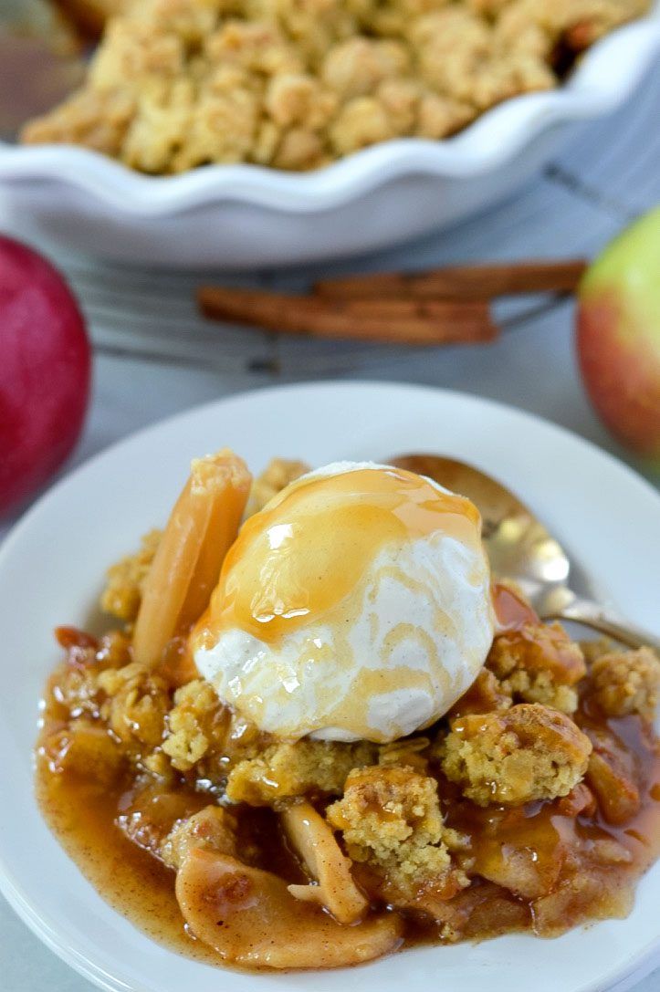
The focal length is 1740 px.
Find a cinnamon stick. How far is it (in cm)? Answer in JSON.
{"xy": [352, 316], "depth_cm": 42.4}
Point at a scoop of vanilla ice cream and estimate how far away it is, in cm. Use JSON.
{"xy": [350, 608], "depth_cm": 29.9}
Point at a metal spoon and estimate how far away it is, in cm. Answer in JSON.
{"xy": [527, 551], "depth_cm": 35.4}
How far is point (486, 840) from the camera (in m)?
0.30
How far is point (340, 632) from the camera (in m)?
0.30
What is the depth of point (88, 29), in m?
0.48
